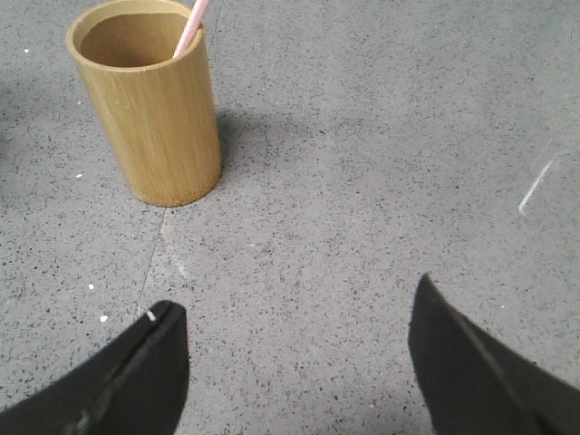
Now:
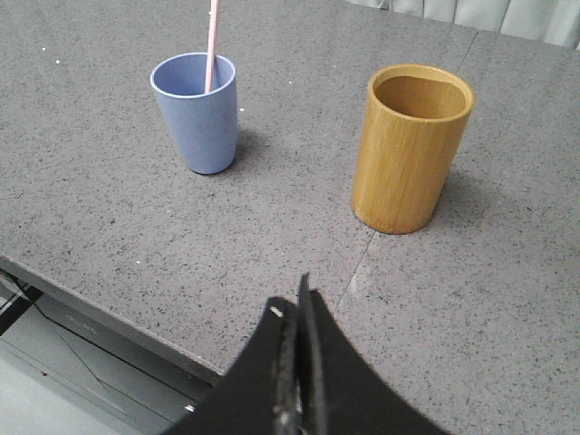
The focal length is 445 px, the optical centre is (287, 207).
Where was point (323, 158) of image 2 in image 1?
[87, 136]
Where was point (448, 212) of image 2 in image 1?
[242, 161]
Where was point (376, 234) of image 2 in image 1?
[167, 211]
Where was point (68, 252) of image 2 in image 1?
out of view
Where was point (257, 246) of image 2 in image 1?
[18, 277]
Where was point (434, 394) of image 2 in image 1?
[261, 374]
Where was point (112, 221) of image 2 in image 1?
out of view
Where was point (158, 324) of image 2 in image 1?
out of view
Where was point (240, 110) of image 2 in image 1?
out of view
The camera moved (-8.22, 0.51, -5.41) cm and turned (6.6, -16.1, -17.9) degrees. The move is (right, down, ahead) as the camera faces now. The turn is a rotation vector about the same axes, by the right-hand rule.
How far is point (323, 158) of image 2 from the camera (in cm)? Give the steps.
Match in image 1: (87, 136)
Lens distortion: small
With the camera's turn undone = (87, 136) rotated by (-6.6, 16.1, 17.9) degrees = (244, 156)
Disparity in x = 244 - 323 = -79 px
Pixels from centre = 244 - 287 = -43 px
Depth = (focal length · move right - pixels from centre · move ahead) / disparity = (445 · (-8.22) - (-43) · (-5.41)) / (-79) = (-3657.9 - 232.63) / (-79) = -3890.53 / (-79) = 49.2 cm
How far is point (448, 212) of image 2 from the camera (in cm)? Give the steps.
Match in image 1: (242, 161)
Lens distortion: small
With the camera's turn undone = (242, 161) rotated by (-6.6, 16.1, 17.9) degrees = (375, 220)
Disparity in x = 375 - 448 = -73 px
Pixels from centre = 375 - 287 = 88 px
Depth = (focal length · move right - pixels from centre · move ahead) / disparity = (445 · (-8.22) - 88 · (-5.41)) / (-73) = (-3657.9 - (-476.08)) / (-73) = -3181.82 / (-73) = 43.6 cm
